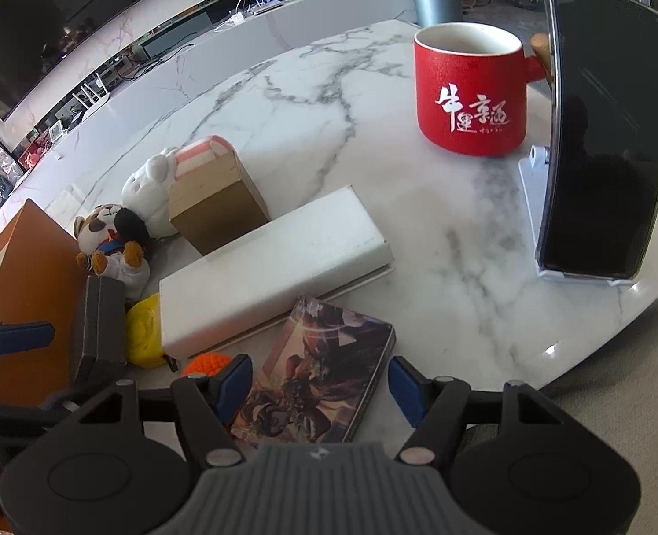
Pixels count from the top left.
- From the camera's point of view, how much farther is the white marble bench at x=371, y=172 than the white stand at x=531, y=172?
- 50 millimetres
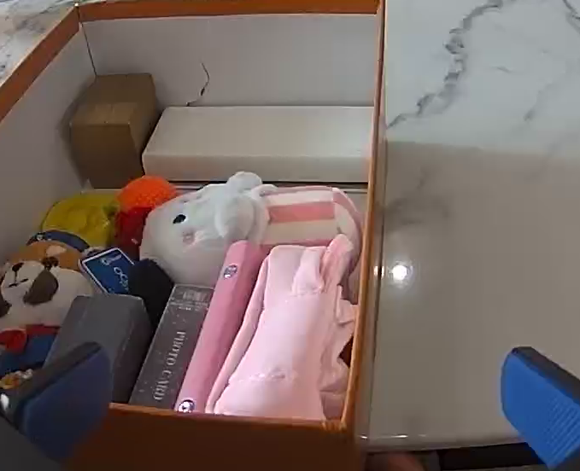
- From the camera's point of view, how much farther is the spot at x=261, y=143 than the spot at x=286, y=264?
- 128 millimetres
